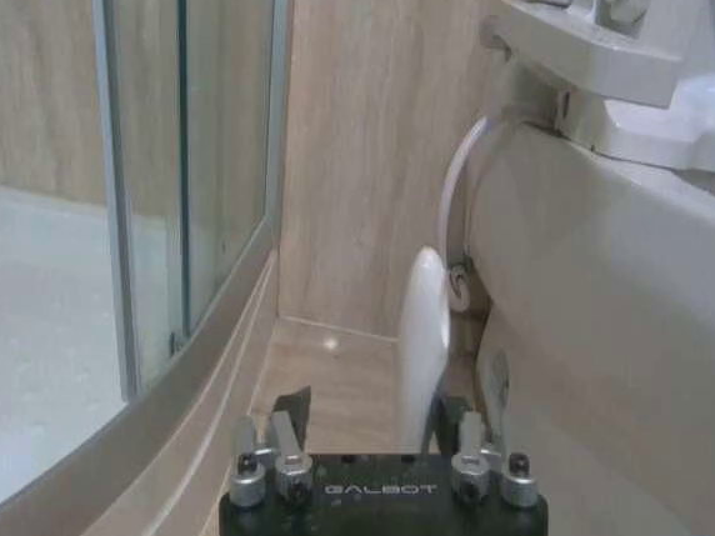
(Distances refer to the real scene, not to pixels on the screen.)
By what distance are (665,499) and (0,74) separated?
114.1 cm

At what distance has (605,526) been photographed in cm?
44.8

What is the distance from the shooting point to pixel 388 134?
0.796 meters

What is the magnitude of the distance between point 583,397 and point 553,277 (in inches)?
4.24

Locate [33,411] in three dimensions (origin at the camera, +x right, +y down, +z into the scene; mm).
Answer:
(-393, 131, 488)

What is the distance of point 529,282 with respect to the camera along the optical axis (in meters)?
0.525

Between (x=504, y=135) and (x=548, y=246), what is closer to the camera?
(x=548, y=246)

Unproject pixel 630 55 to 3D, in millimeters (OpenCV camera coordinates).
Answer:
(187, -109, 281)

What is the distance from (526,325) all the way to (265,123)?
0.541 metres

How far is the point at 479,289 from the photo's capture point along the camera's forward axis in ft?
2.638

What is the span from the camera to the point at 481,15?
2.433 feet

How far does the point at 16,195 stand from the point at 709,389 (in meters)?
1.115

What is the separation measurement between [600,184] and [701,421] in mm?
175

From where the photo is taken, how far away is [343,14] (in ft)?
2.448

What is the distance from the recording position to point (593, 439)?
466 millimetres

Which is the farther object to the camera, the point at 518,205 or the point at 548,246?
the point at 518,205

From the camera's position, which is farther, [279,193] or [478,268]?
[279,193]

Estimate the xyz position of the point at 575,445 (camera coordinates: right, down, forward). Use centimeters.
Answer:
(27.3, 16.7, 50.5)

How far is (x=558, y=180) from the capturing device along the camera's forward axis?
466 millimetres

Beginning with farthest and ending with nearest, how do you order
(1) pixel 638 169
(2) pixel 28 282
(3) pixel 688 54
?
(2) pixel 28 282 > (3) pixel 688 54 > (1) pixel 638 169

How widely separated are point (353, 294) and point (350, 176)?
0.189 meters

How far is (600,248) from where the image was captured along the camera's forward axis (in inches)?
15.36

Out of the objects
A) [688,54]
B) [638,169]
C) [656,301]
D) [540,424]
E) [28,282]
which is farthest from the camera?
[28,282]
